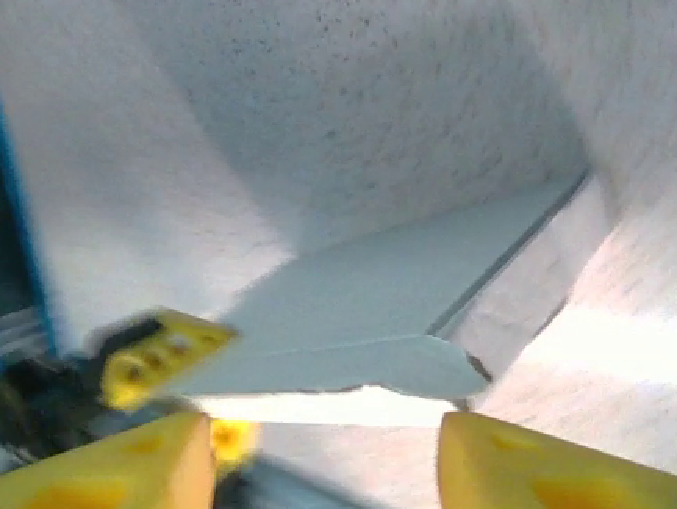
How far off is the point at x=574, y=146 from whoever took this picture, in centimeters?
25.9 centimeters
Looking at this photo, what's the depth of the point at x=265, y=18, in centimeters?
35.7 centimeters
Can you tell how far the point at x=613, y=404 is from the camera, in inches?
11.2 inches
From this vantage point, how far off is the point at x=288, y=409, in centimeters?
19.5 centimeters
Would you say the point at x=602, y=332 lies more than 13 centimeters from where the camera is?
yes
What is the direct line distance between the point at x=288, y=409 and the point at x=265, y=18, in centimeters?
25.1 centimeters
